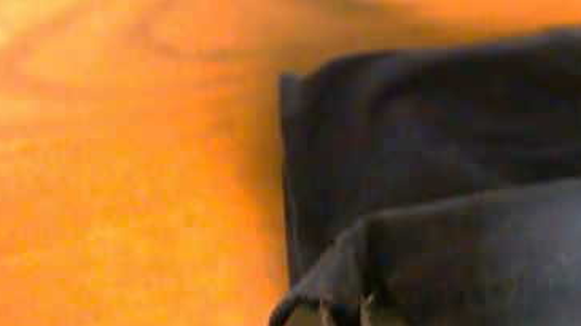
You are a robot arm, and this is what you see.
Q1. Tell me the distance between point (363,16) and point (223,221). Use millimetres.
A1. 148 mm.

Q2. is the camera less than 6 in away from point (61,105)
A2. No.

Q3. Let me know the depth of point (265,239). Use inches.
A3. 11.4 in.

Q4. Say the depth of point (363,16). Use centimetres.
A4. 31.2 cm.

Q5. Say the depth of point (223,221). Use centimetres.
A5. 29.4 cm.

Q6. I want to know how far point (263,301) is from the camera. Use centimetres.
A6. 28.3 cm.

